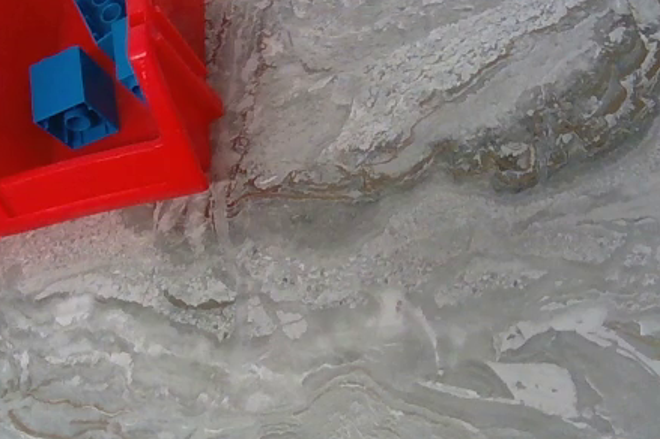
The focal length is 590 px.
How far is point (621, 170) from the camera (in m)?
0.250
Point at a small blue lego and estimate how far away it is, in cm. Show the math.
Location: (72, 92)
Edges: (55, 55), (91, 141)
Span in pixels = √((91 − 55)² + (141 − 55)²) = 93 px
Actual span ≈ 4.8 cm
Depth = focal length × actual span / span in pixels = 590 × 4.8 / 93 = 30.5 cm
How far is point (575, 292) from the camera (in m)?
0.242
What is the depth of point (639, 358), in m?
0.228
